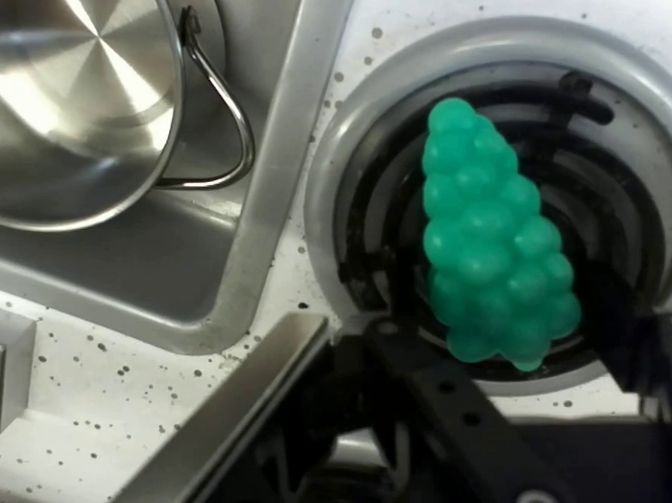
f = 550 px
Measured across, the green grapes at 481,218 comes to 35 mm.
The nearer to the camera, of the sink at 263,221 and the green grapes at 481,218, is the green grapes.
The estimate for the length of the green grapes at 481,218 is 75 mm.
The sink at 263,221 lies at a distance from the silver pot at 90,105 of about 88 mm.
